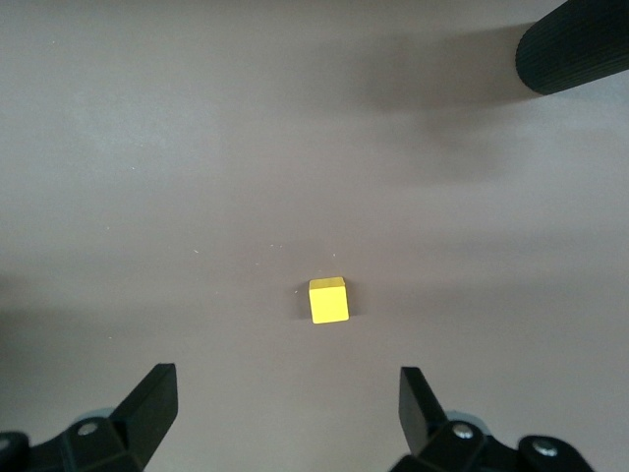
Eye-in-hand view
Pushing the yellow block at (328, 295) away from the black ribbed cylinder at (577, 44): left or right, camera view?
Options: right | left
left

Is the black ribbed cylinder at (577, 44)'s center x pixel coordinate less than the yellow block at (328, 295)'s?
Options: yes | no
no

